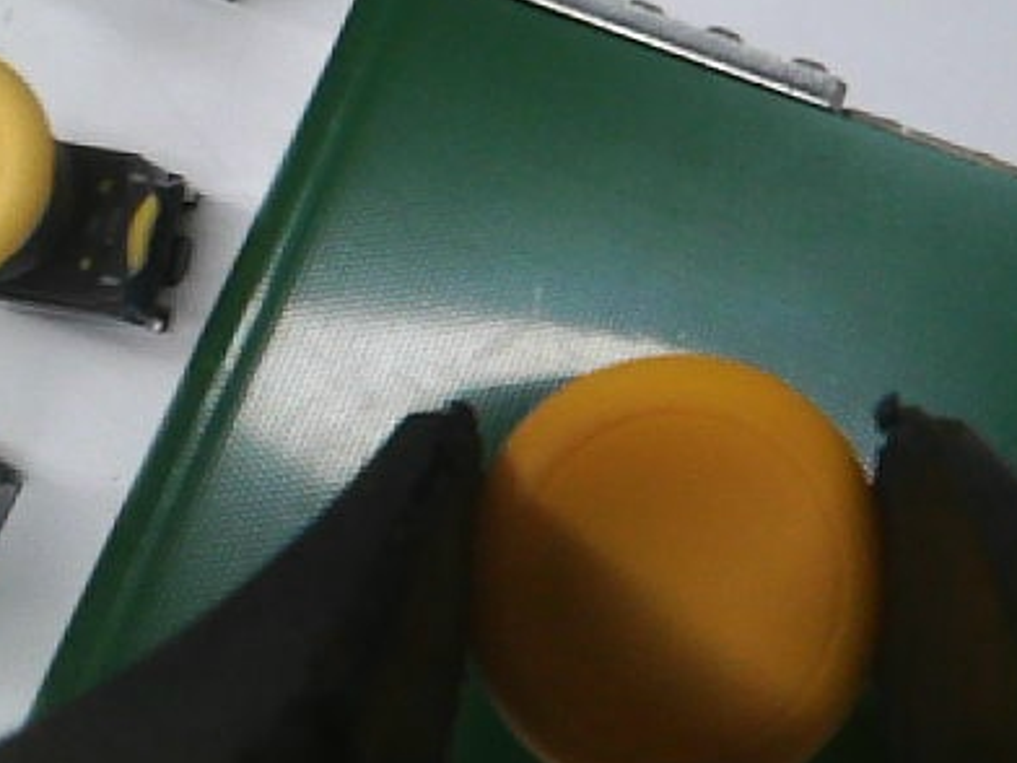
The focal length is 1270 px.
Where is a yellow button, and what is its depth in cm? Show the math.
Location: (673, 535)
Edges: (476, 582), (878, 582)
Apparent size = 878 - 476 = 402 px
True size ≈ 3.8 cm
Distance from the camera = focal length × true size / apparent size = 1270 × 3.8 / 402 = 12.0 cm
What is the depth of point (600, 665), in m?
0.115
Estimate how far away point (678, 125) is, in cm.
19.5
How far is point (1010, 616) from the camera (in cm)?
9.1
